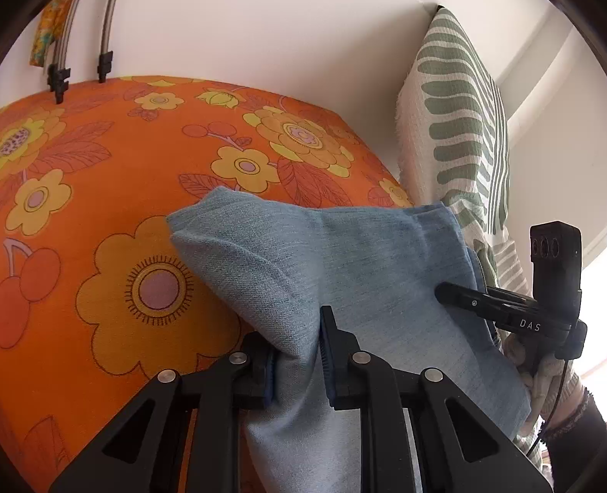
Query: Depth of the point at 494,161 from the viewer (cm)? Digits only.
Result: 49.1
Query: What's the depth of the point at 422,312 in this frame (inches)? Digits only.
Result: 6.6
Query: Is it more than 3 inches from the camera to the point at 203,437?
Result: no
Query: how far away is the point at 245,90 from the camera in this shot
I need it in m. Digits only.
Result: 0.355
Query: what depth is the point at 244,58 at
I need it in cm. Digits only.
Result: 32.1
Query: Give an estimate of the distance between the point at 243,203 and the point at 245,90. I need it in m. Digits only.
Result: 0.367
